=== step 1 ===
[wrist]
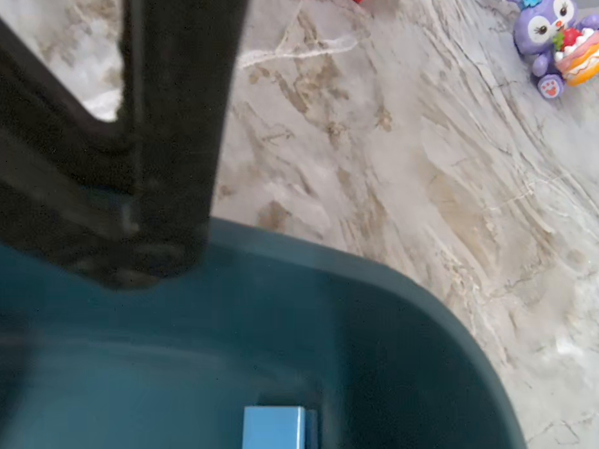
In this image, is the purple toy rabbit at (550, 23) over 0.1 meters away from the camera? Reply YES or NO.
YES
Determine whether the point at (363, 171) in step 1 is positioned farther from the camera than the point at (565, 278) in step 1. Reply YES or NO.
NO
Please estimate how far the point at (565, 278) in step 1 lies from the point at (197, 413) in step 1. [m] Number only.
0.219
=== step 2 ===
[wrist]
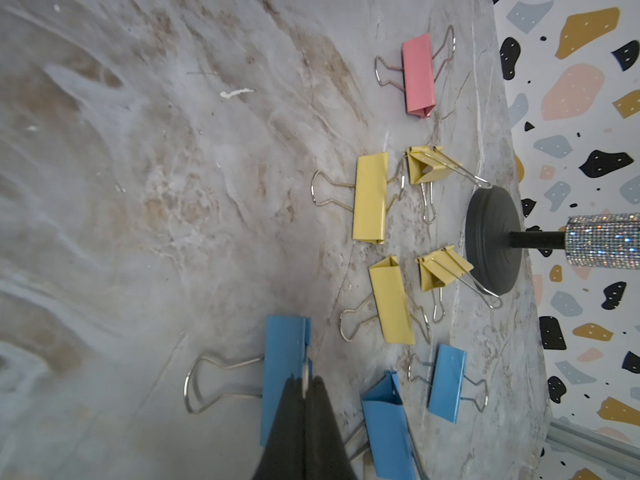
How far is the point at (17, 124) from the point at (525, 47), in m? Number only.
0.521
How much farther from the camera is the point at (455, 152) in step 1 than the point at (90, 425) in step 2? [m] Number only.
0.147
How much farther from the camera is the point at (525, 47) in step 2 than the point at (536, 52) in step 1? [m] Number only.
0.082
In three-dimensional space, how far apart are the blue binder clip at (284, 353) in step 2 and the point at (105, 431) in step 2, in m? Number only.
0.067
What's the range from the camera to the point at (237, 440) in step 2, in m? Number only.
0.122
